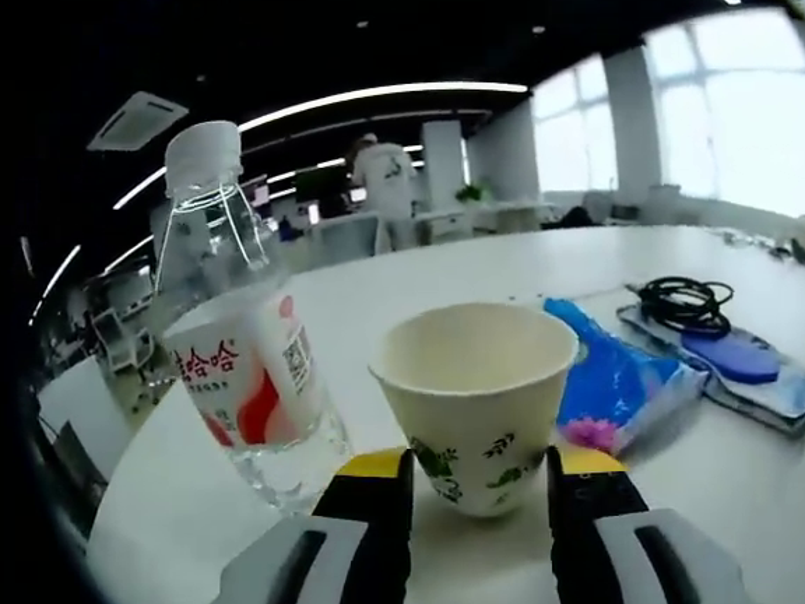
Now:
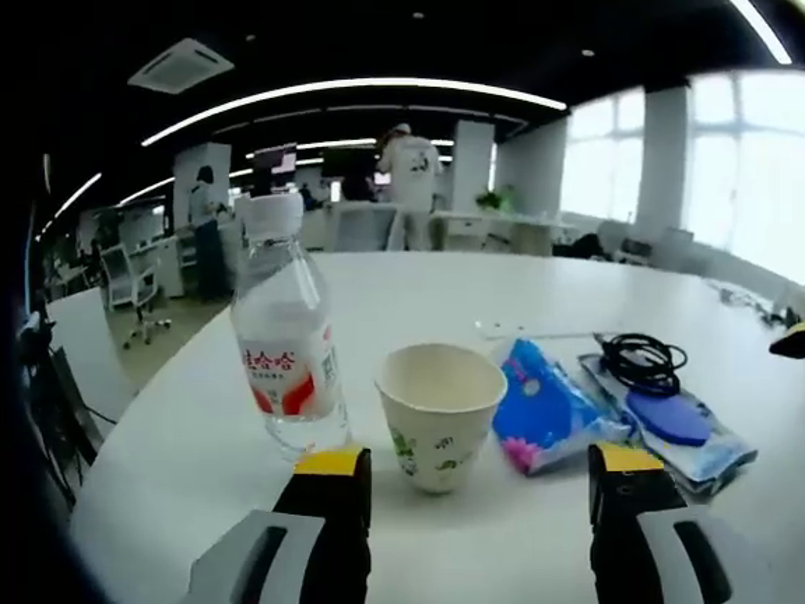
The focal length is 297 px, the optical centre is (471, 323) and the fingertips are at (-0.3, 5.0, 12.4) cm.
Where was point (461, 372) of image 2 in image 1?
[503, 333]
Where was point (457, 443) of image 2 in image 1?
[520, 440]
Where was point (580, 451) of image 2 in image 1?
[662, 416]
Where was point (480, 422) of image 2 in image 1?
[548, 399]
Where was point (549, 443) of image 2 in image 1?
[627, 414]
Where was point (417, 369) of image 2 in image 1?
[435, 344]
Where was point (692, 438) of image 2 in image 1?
[767, 373]
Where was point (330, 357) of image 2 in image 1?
[298, 345]
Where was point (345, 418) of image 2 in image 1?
[345, 438]
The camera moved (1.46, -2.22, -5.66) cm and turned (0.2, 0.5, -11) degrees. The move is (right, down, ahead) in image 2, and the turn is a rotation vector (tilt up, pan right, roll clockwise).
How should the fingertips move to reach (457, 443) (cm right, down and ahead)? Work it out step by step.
Same point in image 1: (520, 440)
Lens distortion: small
Without the rotation = (520, 440) rotated by (-0.2, -0.5, 11) degrees = (494, 448)
Parallax in x = 494 − 457 = 37 px
Pixels from centre = 494 − 471 = 23 px
Depth = (focal length × move right − pixels from centre × move ahead) / parallax = (297 × 1.46 − 23 × (-5.66)) / 37 = (433.62 − (-130.18)) / 37 = 563.8 / 37 = 15.2 cm
Right of the camera ≈ -0.8 cm
Down from the camera ≈ 6.5 cm
Offset = (right, down, depth) − fingertips = (-0.8, 6.5, 15.2) − (-0.3, 5.0, 12.4) = (-0.5, 1.5, 2.8) cm
If I closed now, would that point be between the fingertips? no
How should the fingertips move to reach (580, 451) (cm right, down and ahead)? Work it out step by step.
Same point in image 1: (662, 416)
Lens distortion: too large to triangulate
Depth by eye ≈ 19.0 cm
Right of the camera ≈ 7.8 cm
Down from the camera ≈ 9.2 cm
Offset = (right, down, depth) − fingertips = (7.8, 9.2, 19.0) − (-0.3, 5.0, 12.4) = (8.1, 4.2, 6.6) cm
If I closed now, would that point be between the fingertips? no
